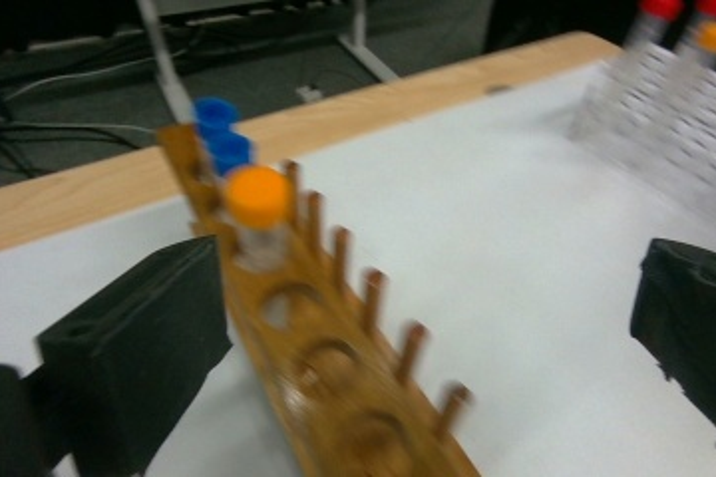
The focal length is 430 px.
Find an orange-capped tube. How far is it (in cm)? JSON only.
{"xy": [257, 189], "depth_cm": 14.6}
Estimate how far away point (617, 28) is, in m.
1.25
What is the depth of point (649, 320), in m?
0.08
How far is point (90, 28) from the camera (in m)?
1.69
